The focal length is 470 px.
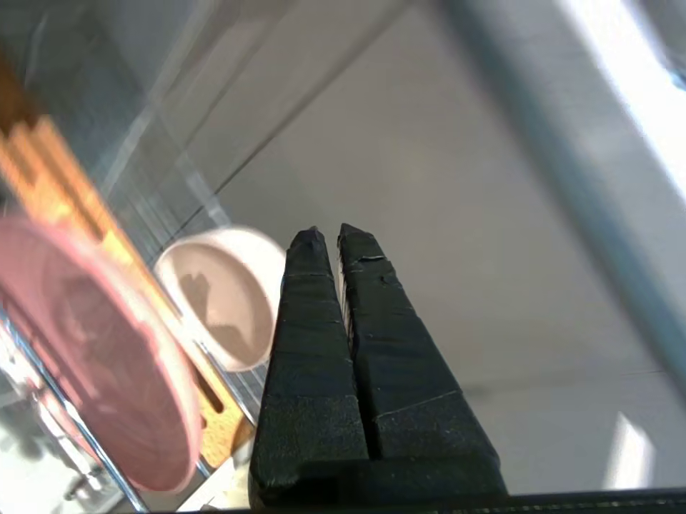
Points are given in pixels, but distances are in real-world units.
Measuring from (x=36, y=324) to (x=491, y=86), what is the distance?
13.71 inches

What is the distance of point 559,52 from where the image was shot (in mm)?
269

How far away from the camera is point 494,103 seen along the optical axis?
12.73 inches

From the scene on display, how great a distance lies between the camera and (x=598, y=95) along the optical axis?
0.268 metres

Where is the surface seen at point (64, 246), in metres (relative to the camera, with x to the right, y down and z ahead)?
(-0.163, -0.006, 0.259)

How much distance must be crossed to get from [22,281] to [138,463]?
145 mm

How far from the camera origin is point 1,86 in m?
0.320

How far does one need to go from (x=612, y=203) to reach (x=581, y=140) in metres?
0.042

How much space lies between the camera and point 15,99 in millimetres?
324

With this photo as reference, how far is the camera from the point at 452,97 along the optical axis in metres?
0.337

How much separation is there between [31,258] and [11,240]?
1.7 centimetres

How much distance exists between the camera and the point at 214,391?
0.340 meters

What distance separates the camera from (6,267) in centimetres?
29.0

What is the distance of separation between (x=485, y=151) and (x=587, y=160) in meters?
0.073

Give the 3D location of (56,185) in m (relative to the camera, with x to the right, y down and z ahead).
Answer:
(-0.211, -0.052, 0.324)

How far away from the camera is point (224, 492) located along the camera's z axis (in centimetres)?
33.1

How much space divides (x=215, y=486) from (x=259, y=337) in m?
0.112

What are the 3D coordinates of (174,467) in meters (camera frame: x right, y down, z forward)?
(-0.107, 0.133, 0.282)
